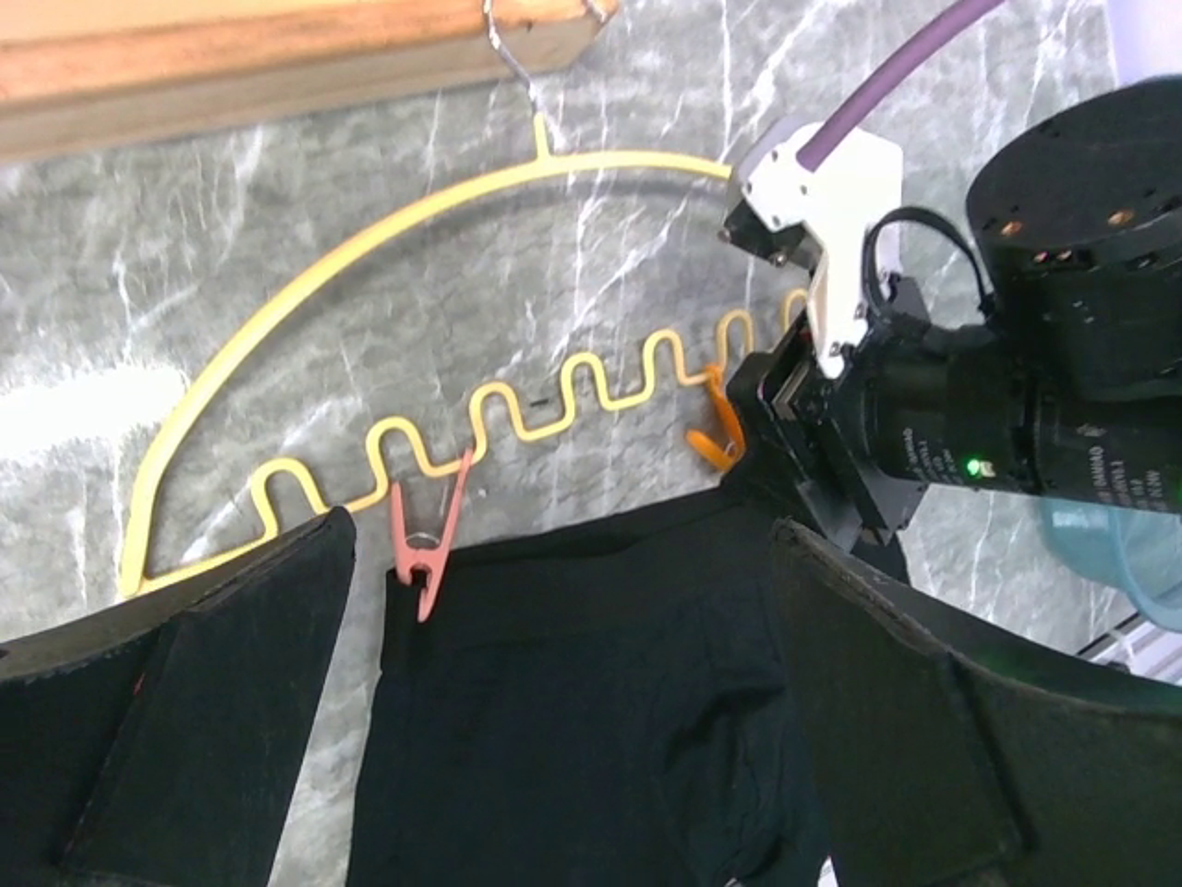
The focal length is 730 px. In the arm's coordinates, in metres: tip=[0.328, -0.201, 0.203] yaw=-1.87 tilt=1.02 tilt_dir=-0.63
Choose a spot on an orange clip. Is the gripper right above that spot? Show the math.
Orange clip: at (715, 451)
Going straight down, the gripper lands at: (377, 507)
Error right in the picture ≈ 0.175 m
Error up in the picture ≈ 0.031 m
Picture right, in the arm's axes = (cos(yaw), sin(yaw)) = (cos(-1.87), sin(-1.87)) = (-0.295, -0.956)
Picture up, in the arm's axes = (-sin(yaw), cos(yaw)) = (0.956, -0.295)
Move = error right × picture right + error up × picture up = 0.175 × (-0.295, -0.956) + 0.031 × (0.956, -0.295) = (-0.022, -0.176) m
Goal = tip + move = (0.328, -0.201) + (-0.022, -0.176) = (0.306, -0.377) m
Length of the move = √((-0.022)² + (-0.176)²) = 0.177 m
Lined up (within 0.02 m)? 0.177 ≥ 0.02, so no
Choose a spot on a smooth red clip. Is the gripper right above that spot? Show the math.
Smooth red clip: at (412, 558)
Going straight down, the gripper lands at: (377, 507)
Error right in the picture ≈ 0.012 m
Error up in the picture ≈ -0.021 m
Picture right, in the arm's axes = (cos(yaw), sin(yaw)) = (cos(-1.87), sin(-1.87)) = (-0.295, -0.956)
Picture up, in the arm's axes = (-sin(yaw), cos(yaw)) = (0.956, -0.295)
Move = error right × picture right + error up × picture up = 0.012 × (-0.295, -0.956) + (-0.021) × (0.956, -0.295) = (-0.024, -0.005) m
Goal = tip + move = (0.328, -0.201) + (-0.024, -0.005) = (0.304, -0.206) m
Length of the move = √((-0.024)² + (-0.005)²) = 0.025 m
Lined up (within 0.02 m)? 0.025 ≥ 0.02, so no
